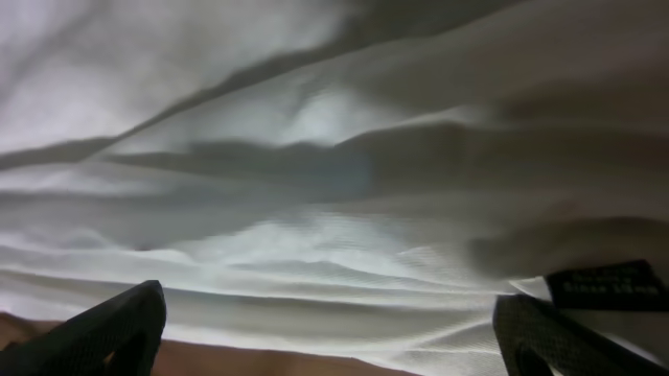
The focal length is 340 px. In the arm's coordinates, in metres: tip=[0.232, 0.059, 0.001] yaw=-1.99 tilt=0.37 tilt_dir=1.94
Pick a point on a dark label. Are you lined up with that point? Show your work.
Dark label: pixel (606, 284)
Where the gripper would land: (346, 260)
Error right in the picture ~ 0.069 m
Error up in the picture ~ 0.013 m, after correcting for the viewing angle (in raw pixels, the point is below the landing spot)
Picture right, in the arm's axes = (cos(yaw), sin(yaw)) = (cos(-1.99), sin(-1.99)) = (-0.407, -0.913)
Picture up, in the arm's axes = (-sin(yaw), cos(yaw)) = (0.913, -0.407)
Move = error right * picture right + error up * picture up = 0.069 * (-0.407, -0.913) + 0.013 * (0.913, -0.407) = (-0.016, -0.068) m
Goal = tip + move = (0.232, 0.059) + (-0.016, -0.068) = (0.216, -0.009) m
Length of the move = sqrt((-0.016)**2 + (-0.068)**2) = 0.070 m
Lined up (within 0.02 m)? 0.070 >= 0.02, so no
